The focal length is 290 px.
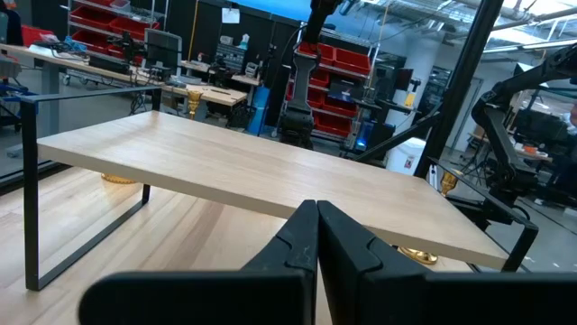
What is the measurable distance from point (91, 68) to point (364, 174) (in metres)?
2.246

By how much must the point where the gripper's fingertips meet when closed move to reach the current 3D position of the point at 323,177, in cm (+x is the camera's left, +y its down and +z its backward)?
(-2.5, -0.6, -20.9)

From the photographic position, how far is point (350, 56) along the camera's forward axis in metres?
3.951

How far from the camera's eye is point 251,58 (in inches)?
156.51

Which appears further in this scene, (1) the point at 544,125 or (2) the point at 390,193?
(1) the point at 544,125

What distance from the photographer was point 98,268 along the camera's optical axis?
310mm

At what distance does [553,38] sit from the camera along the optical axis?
3.545m

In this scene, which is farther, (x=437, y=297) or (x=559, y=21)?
(x=559, y=21)

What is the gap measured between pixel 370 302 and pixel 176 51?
2320 millimetres

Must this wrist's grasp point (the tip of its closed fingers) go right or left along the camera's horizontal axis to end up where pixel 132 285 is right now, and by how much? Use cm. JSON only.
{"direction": "left", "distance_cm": 2.9}

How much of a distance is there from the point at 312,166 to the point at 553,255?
11.376ft

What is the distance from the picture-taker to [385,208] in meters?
0.279

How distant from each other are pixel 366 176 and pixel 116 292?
0.350 metres

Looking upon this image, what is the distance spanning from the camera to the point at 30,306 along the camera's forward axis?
0.830 feet

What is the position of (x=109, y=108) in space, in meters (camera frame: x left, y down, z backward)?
(2.280, -0.709, -3.640)

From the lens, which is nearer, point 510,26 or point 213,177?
point 213,177

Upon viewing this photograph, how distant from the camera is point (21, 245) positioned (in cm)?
31.5

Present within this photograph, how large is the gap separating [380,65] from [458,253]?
4.079m

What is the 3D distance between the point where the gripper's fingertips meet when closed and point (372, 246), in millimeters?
42

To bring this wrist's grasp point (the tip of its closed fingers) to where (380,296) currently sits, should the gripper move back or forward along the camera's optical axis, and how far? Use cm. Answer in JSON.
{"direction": "back", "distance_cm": 6.0}

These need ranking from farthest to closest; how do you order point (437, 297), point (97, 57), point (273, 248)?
point (97, 57) > point (273, 248) > point (437, 297)

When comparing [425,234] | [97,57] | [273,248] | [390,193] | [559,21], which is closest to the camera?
[273,248]

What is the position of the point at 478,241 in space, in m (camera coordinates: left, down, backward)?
(-0.165, 0.067, -0.255)

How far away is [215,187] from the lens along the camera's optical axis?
0.751ft

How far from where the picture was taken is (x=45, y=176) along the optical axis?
0.455 metres

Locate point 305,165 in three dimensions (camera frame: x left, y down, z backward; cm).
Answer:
(-1.7, 0.0, -34.2)

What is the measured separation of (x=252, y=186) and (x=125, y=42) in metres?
2.691
